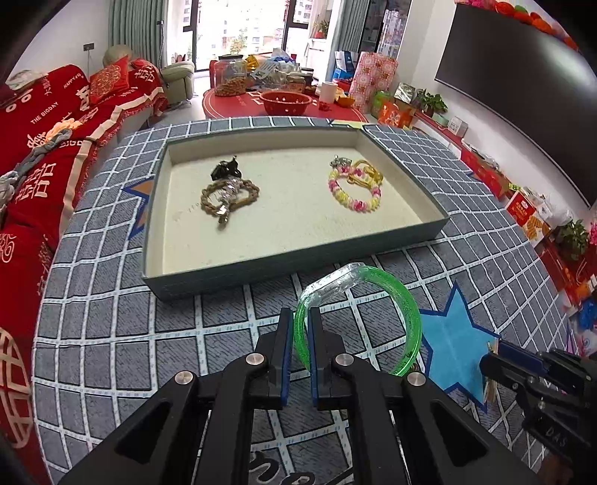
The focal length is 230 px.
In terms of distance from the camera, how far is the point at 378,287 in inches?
7.43

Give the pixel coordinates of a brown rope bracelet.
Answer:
(228, 196)

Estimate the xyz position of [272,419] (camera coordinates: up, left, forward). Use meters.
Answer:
(-0.104, 0.018, 0.118)

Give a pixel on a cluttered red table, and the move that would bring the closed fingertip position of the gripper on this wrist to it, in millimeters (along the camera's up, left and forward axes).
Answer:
[239, 108], offset (598, 235, 600)

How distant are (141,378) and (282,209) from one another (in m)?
0.194

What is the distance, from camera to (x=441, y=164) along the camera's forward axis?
1.273 feet

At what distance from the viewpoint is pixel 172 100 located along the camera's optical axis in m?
1.635

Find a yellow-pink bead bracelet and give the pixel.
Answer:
[355,190]

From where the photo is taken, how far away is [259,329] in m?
0.154

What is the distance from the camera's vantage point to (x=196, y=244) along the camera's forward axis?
7.35 inches

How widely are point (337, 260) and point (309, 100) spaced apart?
70.1 centimetres

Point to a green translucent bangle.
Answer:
(405,309)

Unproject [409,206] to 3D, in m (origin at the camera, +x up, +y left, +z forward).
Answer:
(0.063, -0.138, 0.266)

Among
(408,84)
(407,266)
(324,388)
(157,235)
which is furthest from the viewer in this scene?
(408,84)

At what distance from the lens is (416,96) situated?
1.843m

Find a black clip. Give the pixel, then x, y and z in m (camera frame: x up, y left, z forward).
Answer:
(226, 169), at (0.094, 0.083, 0.233)

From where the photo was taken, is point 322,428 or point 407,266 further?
point 407,266

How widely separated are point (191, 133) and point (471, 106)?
2.328m

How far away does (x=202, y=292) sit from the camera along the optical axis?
16.1 centimetres

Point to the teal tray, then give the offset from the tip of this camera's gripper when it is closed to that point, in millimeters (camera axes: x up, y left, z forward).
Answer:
(284, 261), offset (31, 12, 32)

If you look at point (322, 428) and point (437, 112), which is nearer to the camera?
point (322, 428)

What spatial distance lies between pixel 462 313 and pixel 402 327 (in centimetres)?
7.7

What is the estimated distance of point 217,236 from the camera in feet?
0.639
